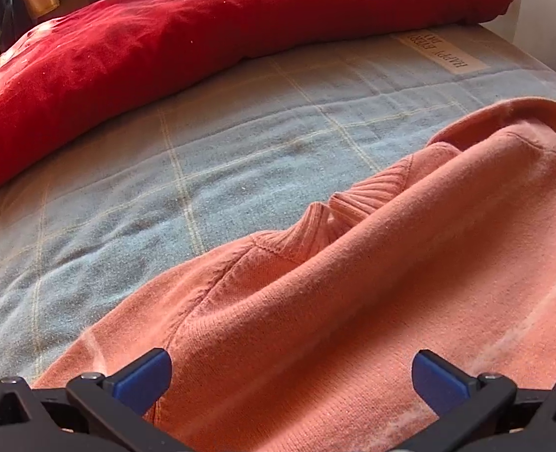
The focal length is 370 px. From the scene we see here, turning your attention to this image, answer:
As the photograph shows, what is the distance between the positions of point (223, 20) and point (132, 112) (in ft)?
0.537

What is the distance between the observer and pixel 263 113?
38.8 centimetres

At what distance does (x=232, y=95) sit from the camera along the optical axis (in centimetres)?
42.3

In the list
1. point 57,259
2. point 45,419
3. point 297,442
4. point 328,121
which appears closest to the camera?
point 45,419

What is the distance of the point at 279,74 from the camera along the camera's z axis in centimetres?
44.6

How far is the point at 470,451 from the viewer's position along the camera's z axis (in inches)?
2.13

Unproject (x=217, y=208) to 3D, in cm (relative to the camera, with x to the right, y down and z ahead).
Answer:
(-5.0, -1.5, 30.5)

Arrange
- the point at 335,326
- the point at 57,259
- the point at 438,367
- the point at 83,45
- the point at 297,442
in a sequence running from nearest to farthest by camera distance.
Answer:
the point at 438,367, the point at 297,442, the point at 335,326, the point at 57,259, the point at 83,45

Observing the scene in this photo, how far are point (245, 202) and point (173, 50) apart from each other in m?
0.243

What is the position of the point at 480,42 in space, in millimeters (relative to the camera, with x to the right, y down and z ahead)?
(335, -322, 507)

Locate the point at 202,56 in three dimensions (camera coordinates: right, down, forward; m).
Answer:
(-0.095, -0.215, 0.428)

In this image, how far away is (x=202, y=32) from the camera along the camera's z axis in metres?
0.409

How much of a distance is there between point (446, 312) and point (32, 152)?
0.481 m

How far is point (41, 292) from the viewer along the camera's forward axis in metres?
0.276

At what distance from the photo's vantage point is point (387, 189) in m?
0.248

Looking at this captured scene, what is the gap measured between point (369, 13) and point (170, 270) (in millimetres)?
458

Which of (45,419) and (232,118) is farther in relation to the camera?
(232,118)

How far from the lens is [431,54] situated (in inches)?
18.42

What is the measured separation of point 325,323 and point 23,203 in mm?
382

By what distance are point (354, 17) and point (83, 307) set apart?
0.494m

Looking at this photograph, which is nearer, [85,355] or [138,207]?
[85,355]

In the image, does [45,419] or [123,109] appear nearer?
[45,419]

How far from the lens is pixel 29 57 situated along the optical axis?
453 mm
